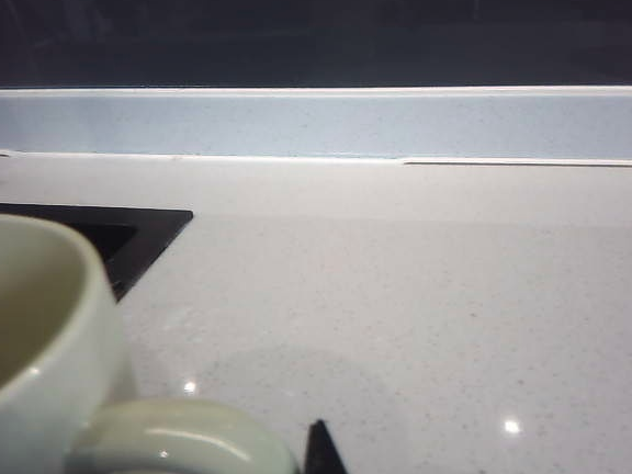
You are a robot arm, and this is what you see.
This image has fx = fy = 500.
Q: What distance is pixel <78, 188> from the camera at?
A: 386mm
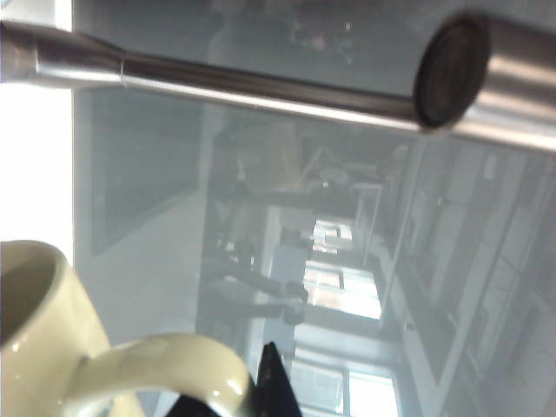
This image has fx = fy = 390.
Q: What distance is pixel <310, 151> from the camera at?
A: 339mm
